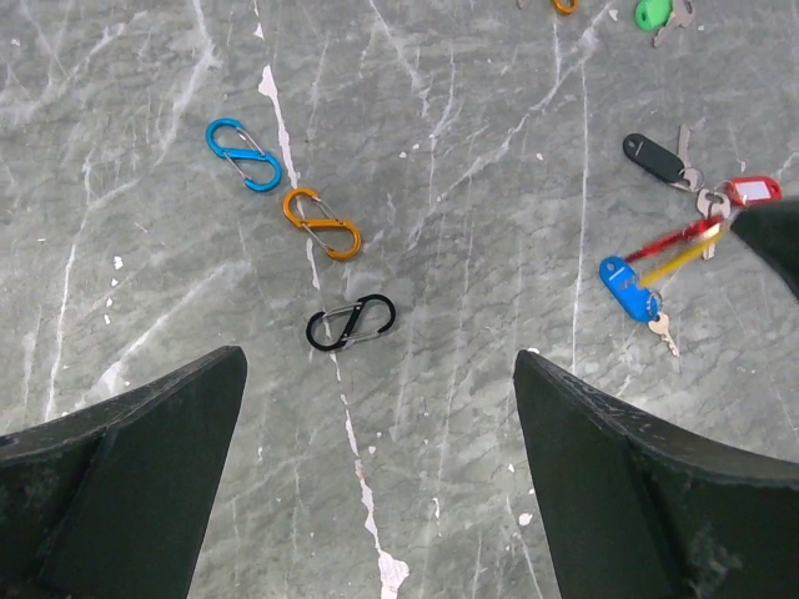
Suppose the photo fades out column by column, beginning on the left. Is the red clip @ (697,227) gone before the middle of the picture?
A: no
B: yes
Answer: A
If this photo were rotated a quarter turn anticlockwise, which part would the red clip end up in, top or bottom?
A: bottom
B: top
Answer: B
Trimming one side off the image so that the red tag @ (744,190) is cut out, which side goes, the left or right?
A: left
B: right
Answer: B
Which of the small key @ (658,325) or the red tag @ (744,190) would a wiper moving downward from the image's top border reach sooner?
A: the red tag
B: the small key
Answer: A
